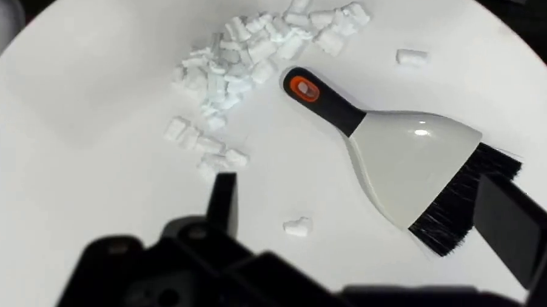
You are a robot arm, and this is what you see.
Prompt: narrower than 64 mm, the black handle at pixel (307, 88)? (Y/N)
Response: Y

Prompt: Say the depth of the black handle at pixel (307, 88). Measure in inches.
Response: Depth: 20.5 in.

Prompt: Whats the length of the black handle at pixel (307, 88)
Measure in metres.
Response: Estimated 0.103 m.

